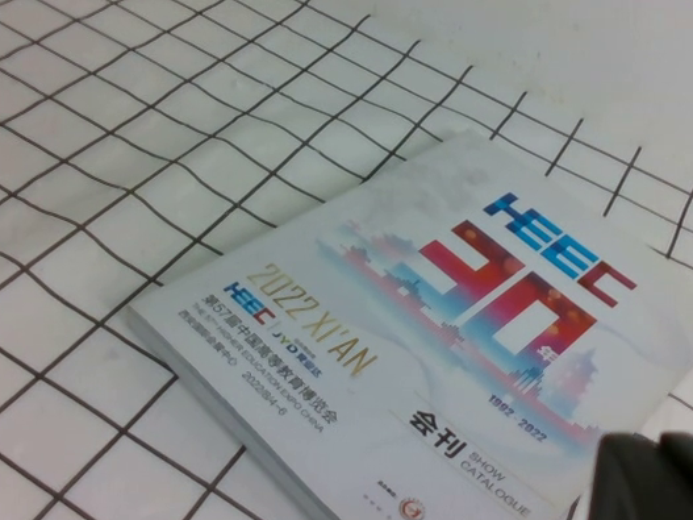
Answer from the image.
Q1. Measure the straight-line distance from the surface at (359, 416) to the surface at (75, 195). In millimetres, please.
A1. 205

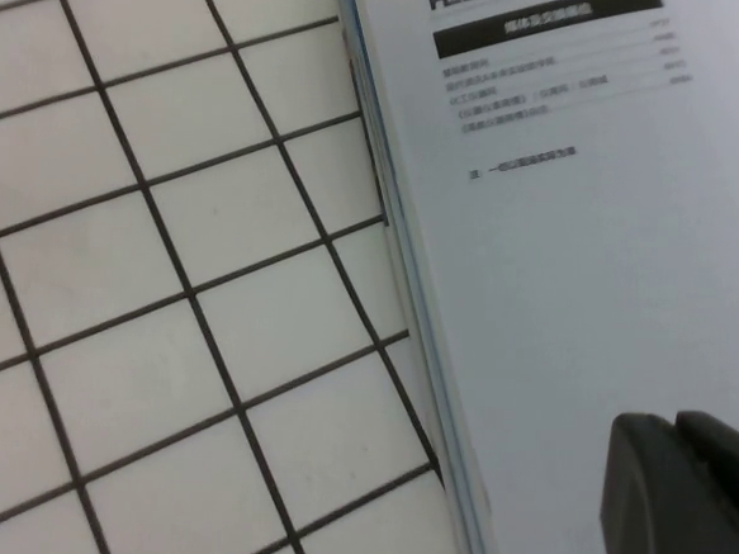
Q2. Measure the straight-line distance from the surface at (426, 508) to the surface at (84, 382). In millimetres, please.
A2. 131

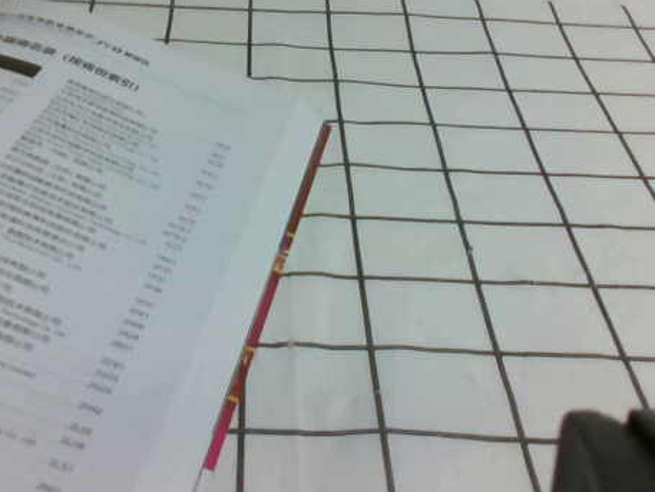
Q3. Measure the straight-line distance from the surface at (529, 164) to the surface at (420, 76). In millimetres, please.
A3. 84

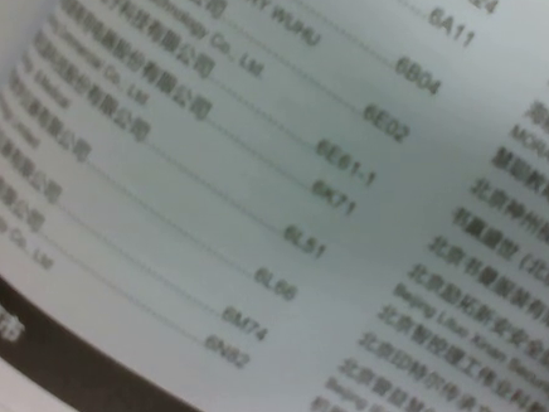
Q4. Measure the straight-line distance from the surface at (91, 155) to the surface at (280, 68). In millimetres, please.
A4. 36

